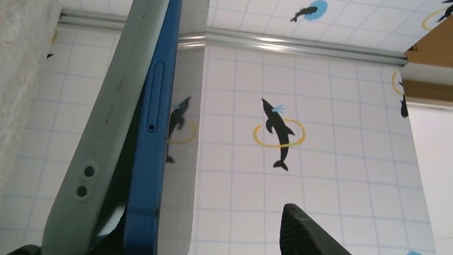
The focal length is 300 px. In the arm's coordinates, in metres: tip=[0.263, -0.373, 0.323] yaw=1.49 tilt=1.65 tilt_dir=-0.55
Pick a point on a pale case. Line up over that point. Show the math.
Pale case: pixel (116, 118)
Spot straight below the gripper: left of the image
Gap right in the image ≈ 0.032 m
Gap up in the image ≈ -0.014 m
Image right, in the arm's axes = (cos(yaw), sin(yaw)) = (cos(1.49), sin(1.49)) = (0.081, 0.997)
Image up, in the arm's axes = (-sin(yaw), cos(yaw)) = (-0.997, 0.081)
Move = gap right × image right + gap up × image up = 0.032 × (0.081, 0.997) + (-0.014) × (-0.997, 0.081) = (0.017, 0.031) m
Goal = tip + move = (0.263, -0.373) + (0.017, 0.031) = (0.280, -0.342) m
Length of the move = √(0.017² + 0.031²) = 0.035 m
Already lined up (within 0.02 m)? 0.035 ≥ 0.02, so no
